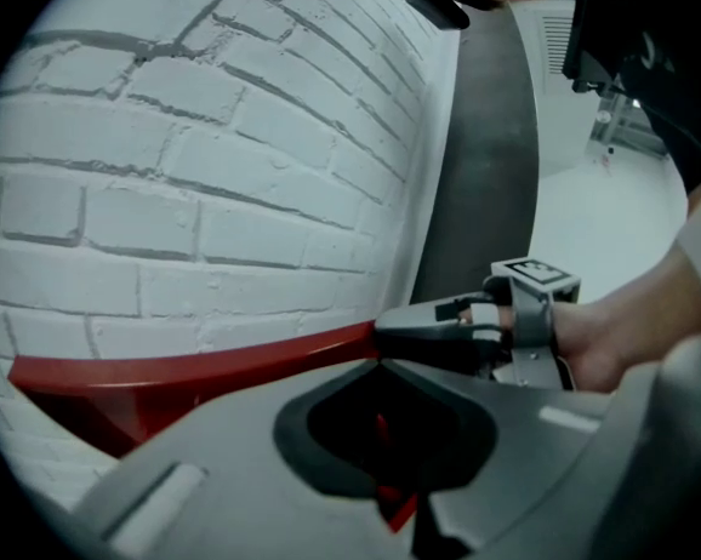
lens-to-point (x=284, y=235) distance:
20.8 centimetres.
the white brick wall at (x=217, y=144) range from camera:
12.9 centimetres.
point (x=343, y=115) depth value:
19.6 centimetres.
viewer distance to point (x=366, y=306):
34.9 centimetres.
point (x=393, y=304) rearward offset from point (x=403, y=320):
23.5 centimetres.
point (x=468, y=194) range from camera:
29.5 centimetres.
